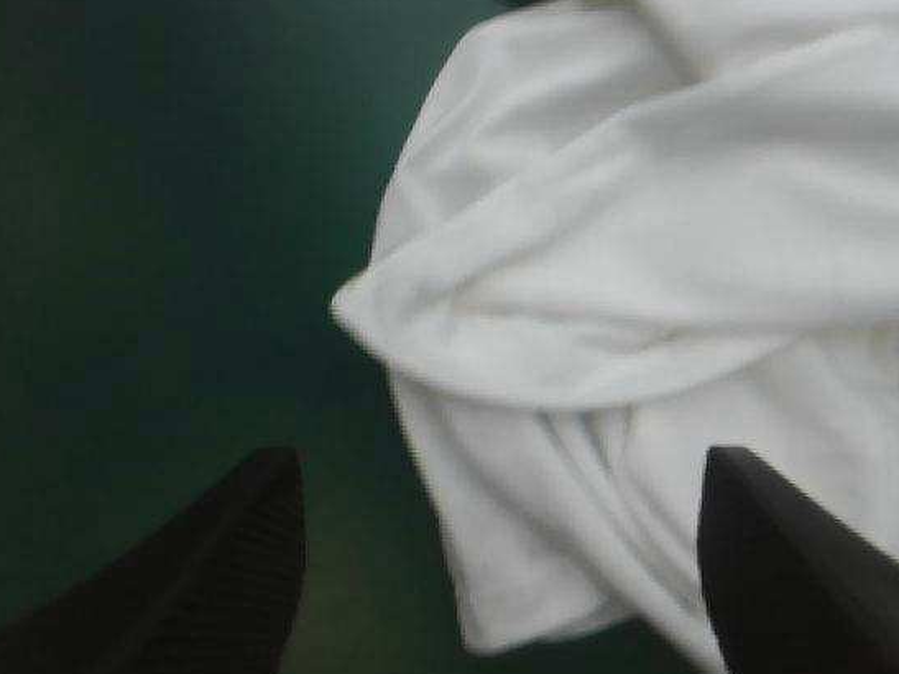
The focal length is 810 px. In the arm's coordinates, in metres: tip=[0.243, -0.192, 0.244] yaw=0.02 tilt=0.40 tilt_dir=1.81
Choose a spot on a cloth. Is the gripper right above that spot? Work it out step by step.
Cloth: pixel (709, 199)
Going straight down, the gripper lands at: (545, 396)
Offset right in the picture ≈ 0.056 m
Offset up in the picture ≈ 0.065 m
Picture right, in the arm's axes = (cos(yaw), sin(yaw)) = (cos(0.02), sin(0.02)) = (1.000, 0.020)
Picture up, in the arm's axes = (-sin(yaw), cos(yaw)) = (-0.020, 1.000)
Move = offset right * picture right + offset up * picture up = 0.056 * (1.000, 0.020) + 0.065 * (-0.020, 1.000) = (0.055, 0.066) m
New position = tip + move = (0.243, -0.192) + (0.055, 0.066) = (0.298, -0.126) m
Length of the move = sqrt(0.055^2 + 0.066^2) = 0.086 m
Lined up (within 0.02 m)? 0.086 >= 0.02, so no
